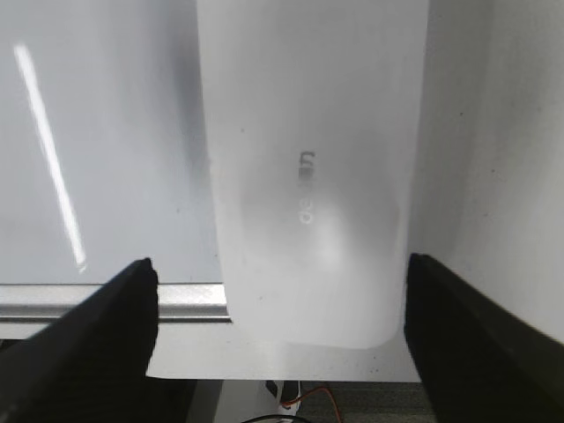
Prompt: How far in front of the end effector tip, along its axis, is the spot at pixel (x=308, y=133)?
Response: 3.3cm

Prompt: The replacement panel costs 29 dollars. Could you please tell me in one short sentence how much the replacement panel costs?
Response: The replacement panel costs 29 dollars.

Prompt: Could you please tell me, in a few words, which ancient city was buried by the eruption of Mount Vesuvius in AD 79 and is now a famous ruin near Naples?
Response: The city of Pompeii

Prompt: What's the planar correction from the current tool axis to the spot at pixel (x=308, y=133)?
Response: 1.0cm to the right / 3.5cm up

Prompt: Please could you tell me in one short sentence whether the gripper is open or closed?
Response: The gripper is open.

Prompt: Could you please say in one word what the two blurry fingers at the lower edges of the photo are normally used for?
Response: Gripping

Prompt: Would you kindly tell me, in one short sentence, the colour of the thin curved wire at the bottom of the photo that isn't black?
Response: The wire is orange.

